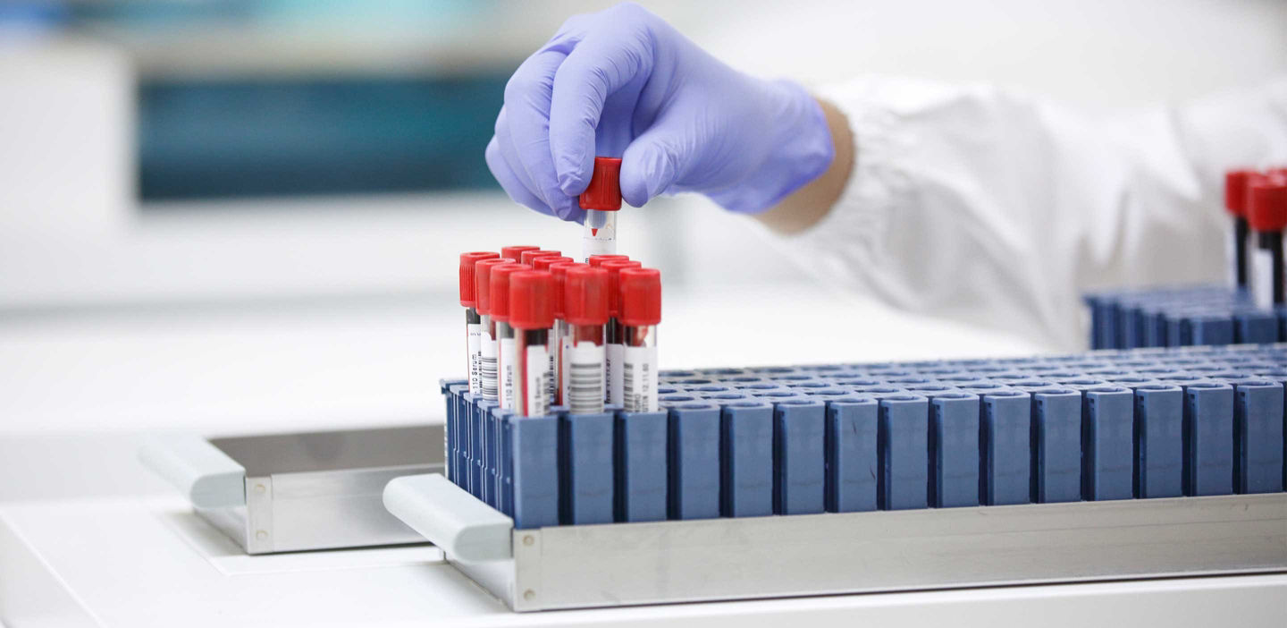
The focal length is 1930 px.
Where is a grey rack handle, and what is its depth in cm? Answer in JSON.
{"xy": [450, 518], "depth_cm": 67.9}
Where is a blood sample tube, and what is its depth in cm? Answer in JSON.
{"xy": [584, 339], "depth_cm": 68.4}
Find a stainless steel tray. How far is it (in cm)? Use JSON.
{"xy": [298, 483], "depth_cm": 75.9}
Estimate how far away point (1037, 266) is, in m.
1.044
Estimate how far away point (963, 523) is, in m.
0.700
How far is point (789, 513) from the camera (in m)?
0.693
